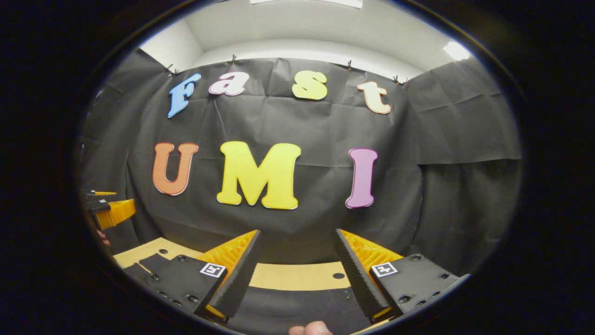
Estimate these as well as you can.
Input: Which sits closer to the camera, pixel 272,217 or pixel 409,136, in this frame?
Output: pixel 272,217
Input: Check: pixel 314,218 nearer than 11 inches to camera?
Output: Nope.
Input: Tell me which of pixel 252,193 and pixel 414,124 is more distant from the lens.
Output: pixel 414,124
Input: I'm checking: pixel 376,204 further than 12 inches from the camera?
Output: Yep.
Input: From this vantage point, how far off is pixel 375,177 in inches? Digits only.
Output: 28.5
Input: Determine the distance from pixel 314,218 to pixel 375,177. Report lengths in inches. Digits only.
Output: 16.0
Input: Give me the direct distance from pixel 252,193 to pixel 272,217. Report lengths in inches. Digits only.
Output: 6.2
